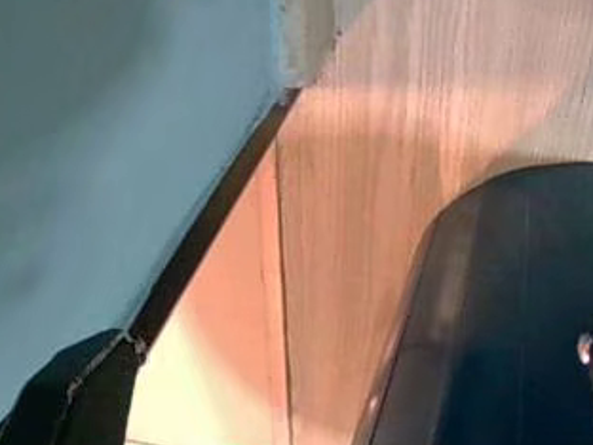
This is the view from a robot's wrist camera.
**Find the depth of the spot at pixel (145, 185).**
13.9 inches

**Find the depth of the spot at pixel (578, 132).**
21.4 inches

**Find the depth of the spot at pixel (373, 177).**
24.1 inches

**Find the depth of the spot at pixel (27, 284).**
10.3 inches

